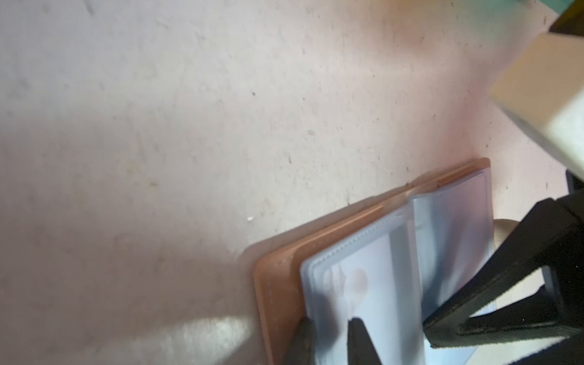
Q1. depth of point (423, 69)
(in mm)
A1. 129 millimetres

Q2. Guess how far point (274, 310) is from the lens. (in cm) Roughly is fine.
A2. 10 centimetres

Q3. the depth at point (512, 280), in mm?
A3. 122 millimetres

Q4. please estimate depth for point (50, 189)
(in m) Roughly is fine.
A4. 0.07 metres

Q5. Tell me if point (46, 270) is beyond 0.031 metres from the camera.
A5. yes

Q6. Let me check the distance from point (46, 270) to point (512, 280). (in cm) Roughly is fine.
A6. 16 centimetres

